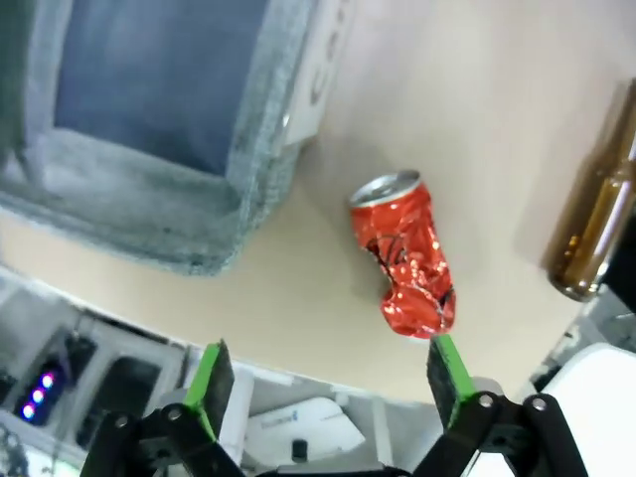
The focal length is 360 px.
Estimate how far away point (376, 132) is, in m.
0.236
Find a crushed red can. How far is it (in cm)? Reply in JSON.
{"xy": [392, 214], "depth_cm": 21.1}
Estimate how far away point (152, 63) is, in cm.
20.4
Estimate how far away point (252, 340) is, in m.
0.314
